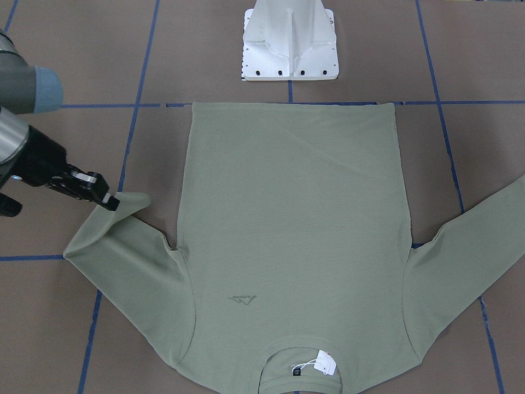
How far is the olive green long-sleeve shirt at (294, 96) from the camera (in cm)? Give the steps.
Actual size ≈ 54.4 cm
Edges: (192, 90), (396, 103)
Apparent size = sqrt((396 - 192)^2 + (103 - 90)^2) = 204 px
Focal length ≈ 380 px
Distance from the camera = focal length * actual size / apparent size = 380 * 54.4 / 204 = 101.3 cm
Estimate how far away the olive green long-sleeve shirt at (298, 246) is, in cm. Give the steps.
Actual size ≈ 50.1 cm
Edges: (184, 240), (412, 252)
Apparent size = sqrt((412 - 184)^2 + (252 - 240)^2) = 228 px
Distance from the camera = focal length * actual size / apparent size = 380 * 50.1 / 228 = 83.5 cm
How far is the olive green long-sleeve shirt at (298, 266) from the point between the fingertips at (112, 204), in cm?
38.0
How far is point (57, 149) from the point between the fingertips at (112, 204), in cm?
14.5
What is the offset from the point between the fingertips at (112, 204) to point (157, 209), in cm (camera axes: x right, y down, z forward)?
1.0, 1.2, 16.9
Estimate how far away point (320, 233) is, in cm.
84.8
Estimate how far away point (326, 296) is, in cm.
79.0
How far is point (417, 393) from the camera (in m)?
0.73
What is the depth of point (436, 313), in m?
0.78
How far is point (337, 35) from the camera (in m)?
1.07
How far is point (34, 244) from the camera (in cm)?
81.4
